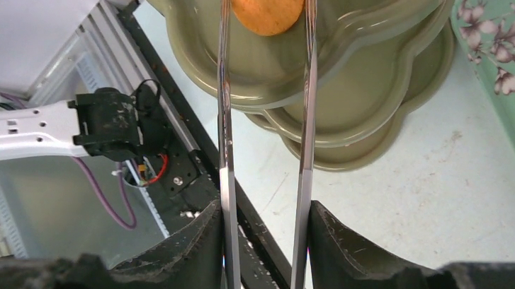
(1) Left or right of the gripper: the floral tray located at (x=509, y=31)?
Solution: right
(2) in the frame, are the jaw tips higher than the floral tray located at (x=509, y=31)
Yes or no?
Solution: no
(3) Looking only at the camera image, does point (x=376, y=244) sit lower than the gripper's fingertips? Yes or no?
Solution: yes
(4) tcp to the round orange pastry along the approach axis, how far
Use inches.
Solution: 3.7 inches
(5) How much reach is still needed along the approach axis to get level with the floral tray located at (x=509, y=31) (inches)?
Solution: 9.9 inches
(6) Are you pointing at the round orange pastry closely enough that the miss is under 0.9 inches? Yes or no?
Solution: no
